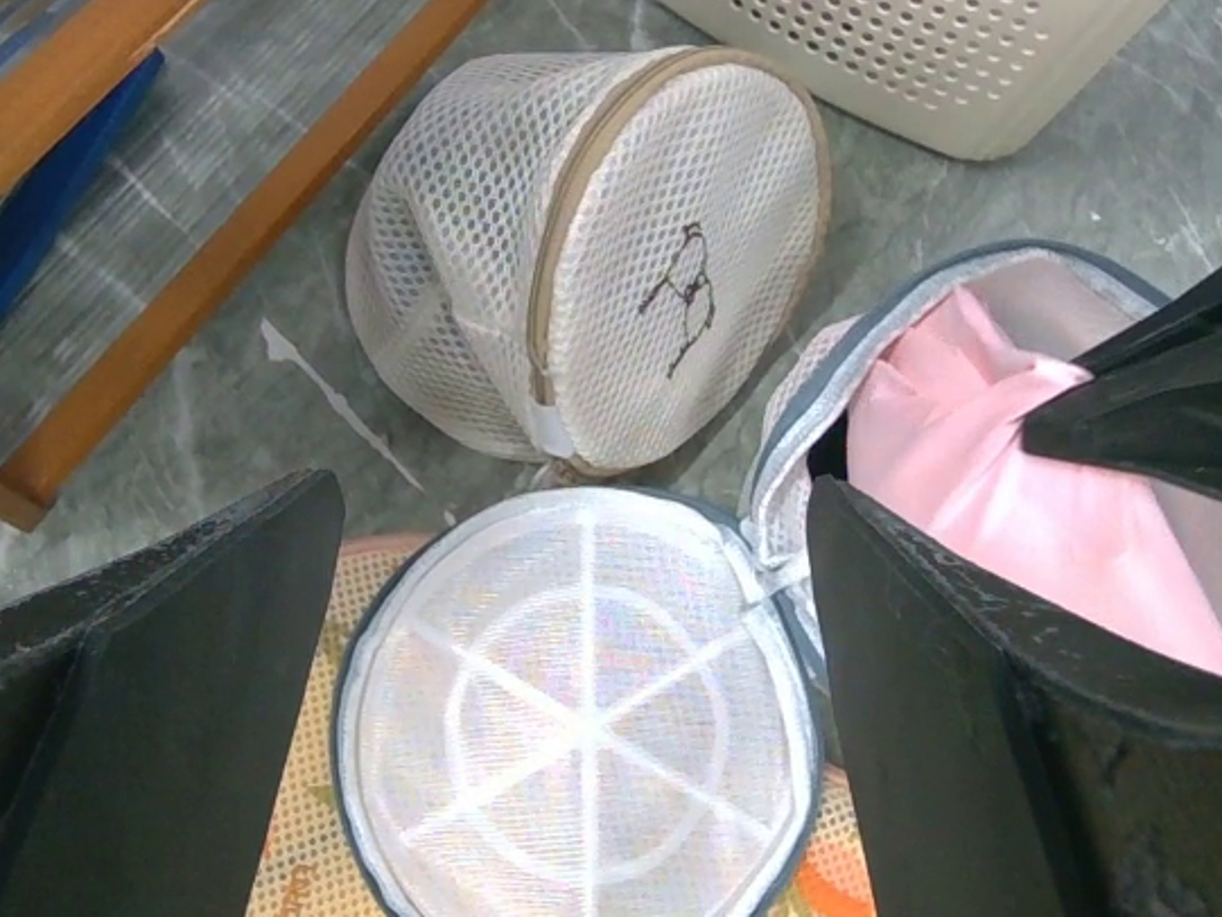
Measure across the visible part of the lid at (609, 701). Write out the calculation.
True span ≈ 15.2 cm
Opposite edges: (339, 701), (802, 701)
Apparent span = 802 - 339 = 463 px
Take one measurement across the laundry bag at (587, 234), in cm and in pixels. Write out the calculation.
True span ≈ 14.3 cm
Opposite edges: (579, 55), (598, 474)
Apparent span = √((598 - 579)² + (474 - 55)²) = 419 px
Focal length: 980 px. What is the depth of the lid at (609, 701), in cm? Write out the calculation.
Depth = focal length · true span / apparent span = 980 · 15.2 / 463 = 32.2 cm
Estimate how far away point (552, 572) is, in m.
0.329
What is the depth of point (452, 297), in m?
0.328
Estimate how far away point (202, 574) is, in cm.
10.1
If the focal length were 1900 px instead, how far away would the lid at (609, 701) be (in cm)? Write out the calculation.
Depth = focal length · true span / apparent span = 1900 · 15.2 / 463 = 62.4 cm
